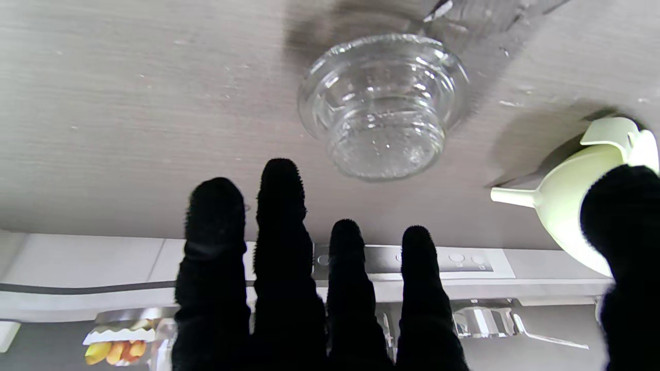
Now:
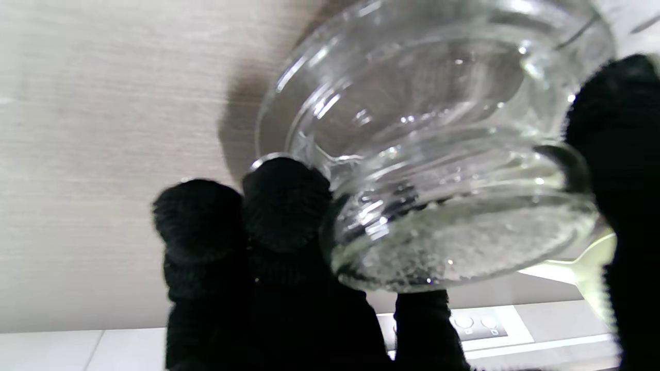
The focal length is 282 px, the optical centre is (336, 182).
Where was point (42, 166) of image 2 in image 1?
[184, 86]
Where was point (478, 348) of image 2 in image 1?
[463, 277]
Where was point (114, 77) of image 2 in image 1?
[246, 31]
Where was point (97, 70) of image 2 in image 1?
[239, 27]
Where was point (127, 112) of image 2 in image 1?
[246, 52]
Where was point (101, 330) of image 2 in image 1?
[163, 239]
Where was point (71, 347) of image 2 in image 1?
[140, 250]
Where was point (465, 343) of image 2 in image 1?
[454, 273]
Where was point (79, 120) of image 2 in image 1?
[218, 57]
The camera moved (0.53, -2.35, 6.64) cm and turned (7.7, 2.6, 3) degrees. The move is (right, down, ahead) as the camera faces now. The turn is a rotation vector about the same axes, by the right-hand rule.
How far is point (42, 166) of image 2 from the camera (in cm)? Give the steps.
Same point in image 1: (184, 86)
Lens distortion: small
Without the rotation = (184, 86) rotated by (-7.7, -2.6, -3) degrees = (169, 133)
Shift in x = 169 − 42 = 127 px
Pixels from centre = 169 − 336 = -167 px
Depth = (focal length × move right − pixels from centre × move ahead) / shift = (282 × 0.53 − (-167) × 6.64) / 127 = (149.46 − (-1108.88)) / 127 = 1258.34 / 127 = 9.9 cm
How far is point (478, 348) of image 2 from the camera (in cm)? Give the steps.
Same point in image 1: (463, 277)
Lens distortion: small
Without the rotation = (463, 277) rotated by (-7.7, -2.6, -3) degrees = (460, 312)
Shift in y = 312 − 348 = -36 px
Pixels from centre = 312 − 182 = 130 px
Depth = (focal length × move down − pixels from centre × move ahead) / shift = (282 × (-2.35) − 130 × 6.64) / (-36) = (-662.7 − 863.2) / (-36) = -1525.9 / (-36) = 42.4 cm
